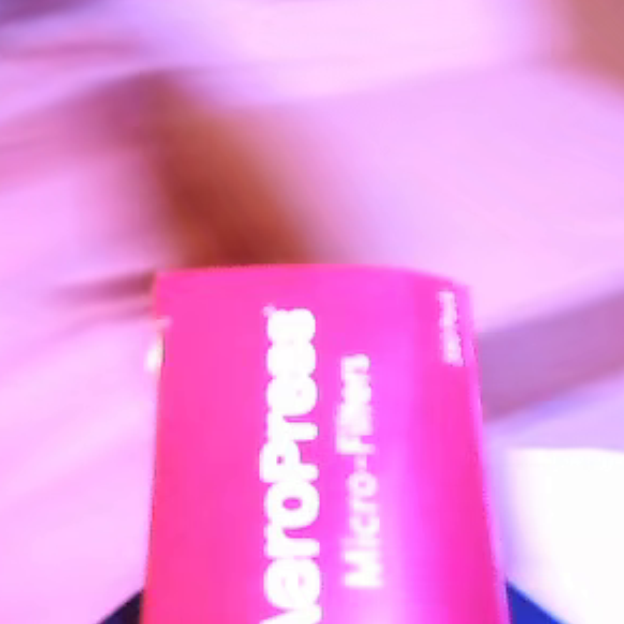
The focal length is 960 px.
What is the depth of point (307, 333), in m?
0.107
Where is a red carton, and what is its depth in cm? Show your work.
Location: (318, 528)
Endpoints: (147, 576), (495, 540)
Apparent size = √((495 − 147)² + (576 − 540)²) = 350 px
Physical size ≈ 3.6 cm
Depth = focal length × physical size ÷ apparent size = 960 × 3.6 ÷ 350 = 9.9 cm
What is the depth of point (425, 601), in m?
0.092
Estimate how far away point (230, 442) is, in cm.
10.1
